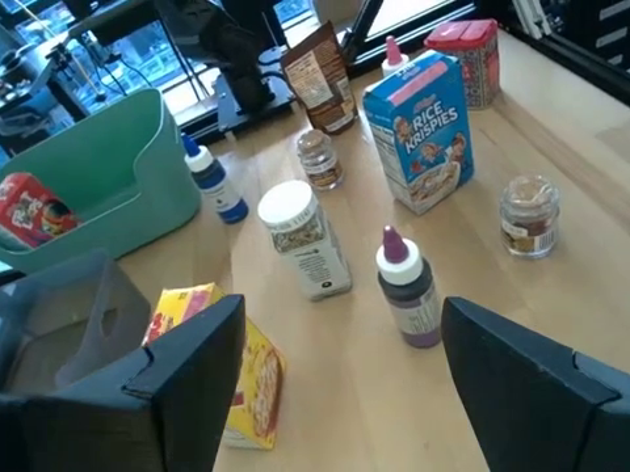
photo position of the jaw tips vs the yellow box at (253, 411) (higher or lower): higher
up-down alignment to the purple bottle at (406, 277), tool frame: down: 57mm
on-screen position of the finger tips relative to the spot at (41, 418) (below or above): above
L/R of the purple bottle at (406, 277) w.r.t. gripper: right
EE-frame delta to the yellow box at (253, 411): left: 45mm / down: 161mm / forward: 145mm
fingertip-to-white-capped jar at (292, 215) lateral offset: left: 19mm
